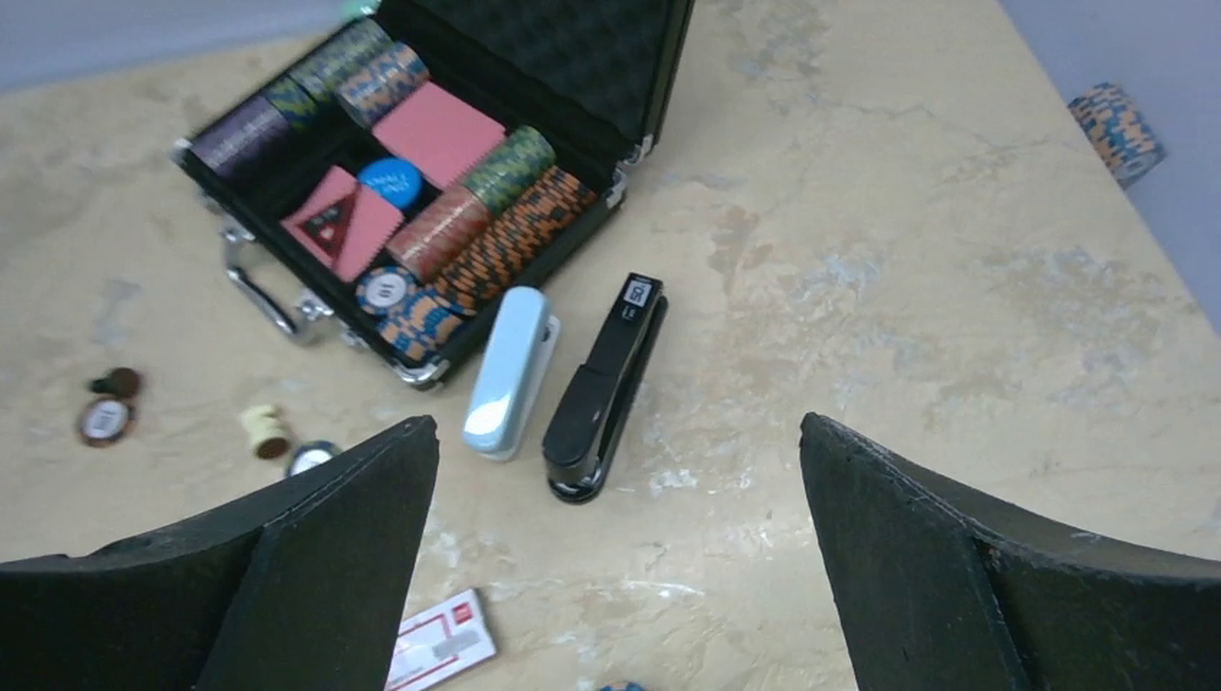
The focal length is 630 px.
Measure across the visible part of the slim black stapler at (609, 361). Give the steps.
Real span ~ 15.0 cm
Edge pixels: (560, 498), (641, 275)
Span in the image = sqrt((641 - 560)**2 + (498 - 275)**2) = 237 px
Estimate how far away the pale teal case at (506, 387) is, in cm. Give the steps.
Real span ~ 10.5 cm
Edge pixels: (484, 457), (538, 291)
Span in the image = sqrt((538 - 484)**2 + (457 - 291)**2) = 175 px
Distance from the camera = focal length * real span / span in the image = 630 * 10.5 / 175 = 37.8 cm
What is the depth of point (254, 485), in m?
0.404
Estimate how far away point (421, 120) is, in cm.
48.6
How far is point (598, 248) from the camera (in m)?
0.460
